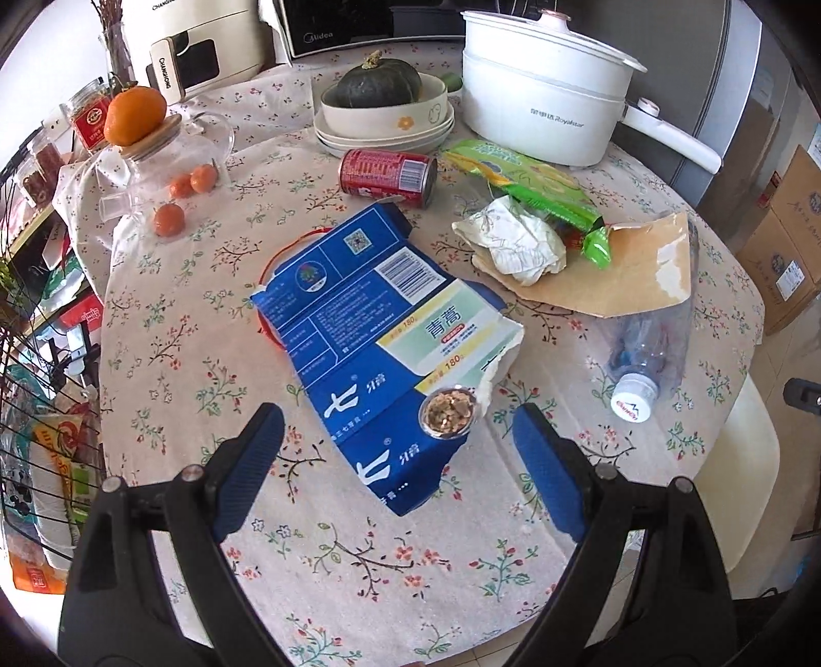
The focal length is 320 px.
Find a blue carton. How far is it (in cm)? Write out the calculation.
Location: (374, 327)
Opposite edges: (320, 417), (454, 278)
Size in pixels = √((454 - 320)² + (417 - 278)²) = 193 px
True size ≈ 12.3 cm
Distance from the camera = focal length · true size / size in pixels = 320 · 12.3 / 193 = 20.4 cm
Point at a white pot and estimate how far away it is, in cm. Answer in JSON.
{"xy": [543, 91], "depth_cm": 23.9}
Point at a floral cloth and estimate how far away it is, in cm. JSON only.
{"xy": [349, 582], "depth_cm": 13.9}
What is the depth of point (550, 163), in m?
0.324
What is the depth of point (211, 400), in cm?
20.0
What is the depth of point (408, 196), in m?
0.266
